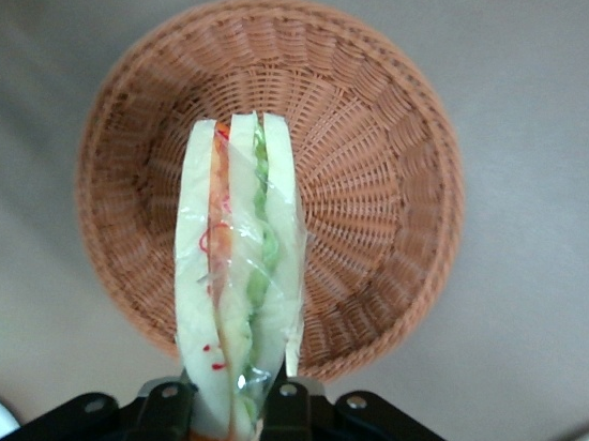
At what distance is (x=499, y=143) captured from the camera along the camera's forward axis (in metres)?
0.33

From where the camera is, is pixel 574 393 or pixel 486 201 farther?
pixel 574 393

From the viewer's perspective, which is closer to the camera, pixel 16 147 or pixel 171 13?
pixel 171 13

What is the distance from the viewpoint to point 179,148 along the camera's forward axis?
0.34m

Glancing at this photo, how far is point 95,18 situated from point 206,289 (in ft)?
1.05

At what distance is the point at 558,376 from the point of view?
36.5cm

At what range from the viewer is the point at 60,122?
1.209ft

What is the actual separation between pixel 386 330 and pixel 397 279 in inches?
1.58

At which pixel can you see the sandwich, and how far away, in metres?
[236, 276], 0.131 metres

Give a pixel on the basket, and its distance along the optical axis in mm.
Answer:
(369, 169), 330 mm

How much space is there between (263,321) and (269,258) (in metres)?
0.02

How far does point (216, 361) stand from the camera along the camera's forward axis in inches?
4.87

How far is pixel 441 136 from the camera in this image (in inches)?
11.06

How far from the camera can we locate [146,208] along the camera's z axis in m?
0.36

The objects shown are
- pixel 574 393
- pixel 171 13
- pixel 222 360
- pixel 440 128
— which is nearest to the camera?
pixel 222 360

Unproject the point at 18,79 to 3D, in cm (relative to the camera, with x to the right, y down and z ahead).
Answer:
(-24.7, -12.6, 36.4)

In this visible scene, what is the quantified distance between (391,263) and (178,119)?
0.21 meters

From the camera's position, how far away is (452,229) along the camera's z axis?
293 millimetres

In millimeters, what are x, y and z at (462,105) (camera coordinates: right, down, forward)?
(131, -90, 325)
